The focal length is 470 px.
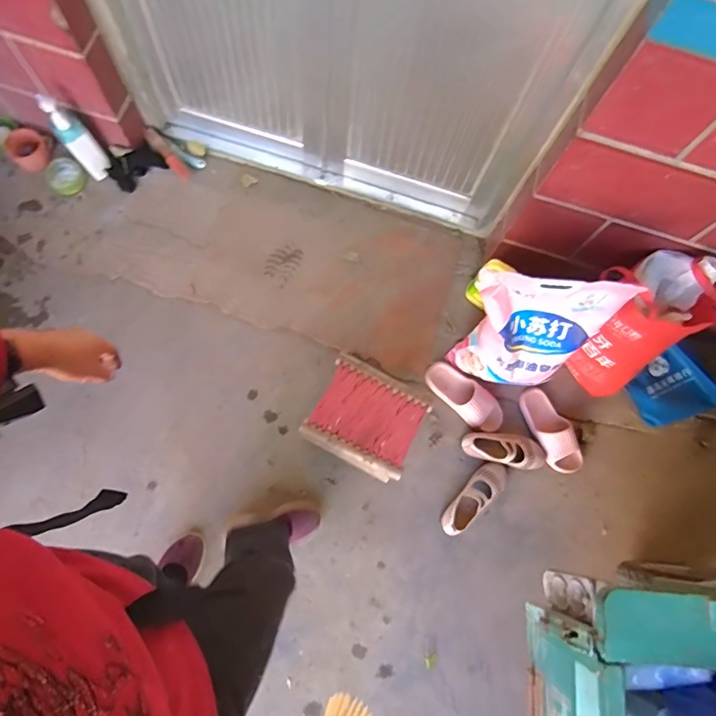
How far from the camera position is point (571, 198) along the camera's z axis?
44.78 inches

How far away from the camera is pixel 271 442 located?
4.546 ft

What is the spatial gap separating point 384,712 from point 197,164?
1.694 meters

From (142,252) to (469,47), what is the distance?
1.099m

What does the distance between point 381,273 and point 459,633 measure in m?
1.055

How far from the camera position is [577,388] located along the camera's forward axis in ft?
4.849

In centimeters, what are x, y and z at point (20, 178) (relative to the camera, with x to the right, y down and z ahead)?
(-110.2, -58.7, 153.1)

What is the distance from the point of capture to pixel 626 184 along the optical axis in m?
1.051

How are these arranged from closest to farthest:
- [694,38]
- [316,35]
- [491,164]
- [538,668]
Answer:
[694,38]
[538,668]
[316,35]
[491,164]

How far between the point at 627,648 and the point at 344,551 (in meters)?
0.736

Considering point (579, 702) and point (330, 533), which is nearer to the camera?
point (579, 702)

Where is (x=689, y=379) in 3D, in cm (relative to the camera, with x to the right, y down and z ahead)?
(103.1, 6.8, 145.8)

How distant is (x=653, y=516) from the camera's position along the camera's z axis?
1394mm

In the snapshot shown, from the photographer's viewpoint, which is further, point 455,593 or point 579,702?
point 455,593

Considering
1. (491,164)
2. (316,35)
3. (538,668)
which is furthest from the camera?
(491,164)

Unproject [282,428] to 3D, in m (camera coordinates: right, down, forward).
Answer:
(-0.225, 0.208, 1.392)

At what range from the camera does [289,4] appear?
45.42 inches

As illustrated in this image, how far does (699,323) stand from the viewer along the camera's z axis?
1.179 m

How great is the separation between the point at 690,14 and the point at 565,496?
1.158 meters

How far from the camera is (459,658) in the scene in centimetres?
125.0

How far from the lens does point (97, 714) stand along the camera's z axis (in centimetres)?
24.3

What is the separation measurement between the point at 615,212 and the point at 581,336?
311 mm
